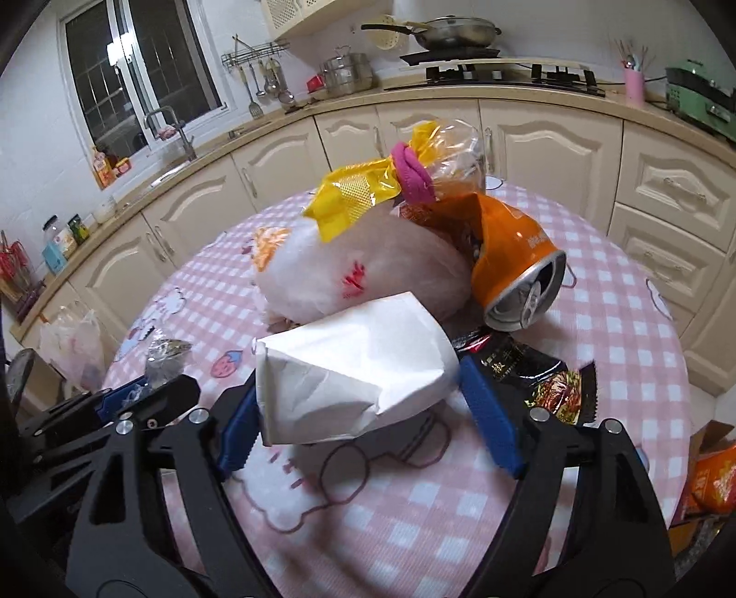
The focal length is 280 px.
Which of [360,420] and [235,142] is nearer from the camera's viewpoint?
[360,420]

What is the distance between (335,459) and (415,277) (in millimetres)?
104

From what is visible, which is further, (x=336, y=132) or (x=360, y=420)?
(x=336, y=132)

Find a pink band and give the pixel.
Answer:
(409,175)

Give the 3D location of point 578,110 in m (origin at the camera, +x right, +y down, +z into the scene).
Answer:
(0.494, -0.408, 0.439)

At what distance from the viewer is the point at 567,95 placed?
1.417 ft

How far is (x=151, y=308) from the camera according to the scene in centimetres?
29.8

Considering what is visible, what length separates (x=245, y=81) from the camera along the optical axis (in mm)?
1278

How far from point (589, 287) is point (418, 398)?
0.16 metres

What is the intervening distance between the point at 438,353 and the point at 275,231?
210 millimetres

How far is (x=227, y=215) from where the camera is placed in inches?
40.86

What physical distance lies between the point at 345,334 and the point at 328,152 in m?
1.31

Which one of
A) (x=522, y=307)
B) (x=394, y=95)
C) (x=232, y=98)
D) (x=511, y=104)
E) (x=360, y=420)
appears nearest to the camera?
(x=360, y=420)

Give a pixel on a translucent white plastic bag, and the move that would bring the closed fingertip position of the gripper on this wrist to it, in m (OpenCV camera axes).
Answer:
(368, 272), offset (-0.002, -0.041, -0.002)

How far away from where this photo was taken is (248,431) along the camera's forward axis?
0.08 metres

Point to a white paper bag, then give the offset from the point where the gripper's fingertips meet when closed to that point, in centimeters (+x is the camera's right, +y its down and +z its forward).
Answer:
(349, 363), offset (-0.8, -0.8, -3.0)

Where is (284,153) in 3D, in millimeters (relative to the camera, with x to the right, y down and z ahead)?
(-377, -570, 1118)

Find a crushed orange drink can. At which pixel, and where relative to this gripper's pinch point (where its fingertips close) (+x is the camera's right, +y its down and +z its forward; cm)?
[514, 262], offset (5.9, -4.5, -2.2)

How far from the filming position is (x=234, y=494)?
11.7 centimetres

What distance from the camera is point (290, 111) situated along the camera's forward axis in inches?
52.13

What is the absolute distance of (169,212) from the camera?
2.818 ft
